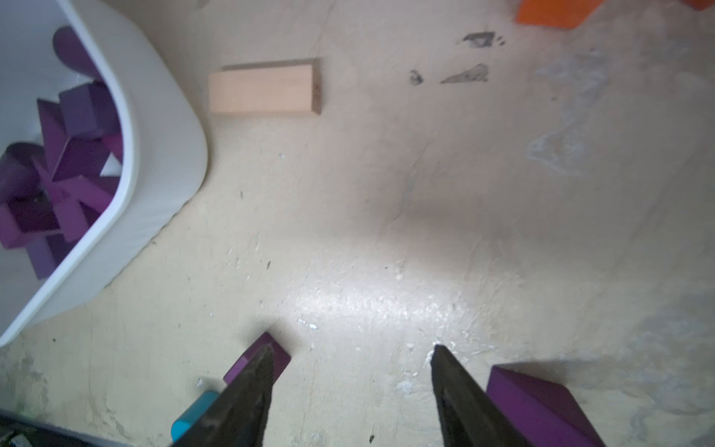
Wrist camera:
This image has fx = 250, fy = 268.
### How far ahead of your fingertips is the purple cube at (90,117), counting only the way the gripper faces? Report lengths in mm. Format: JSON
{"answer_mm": 131}

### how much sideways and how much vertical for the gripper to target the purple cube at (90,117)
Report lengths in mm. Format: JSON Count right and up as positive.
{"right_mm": -193, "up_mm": 70}

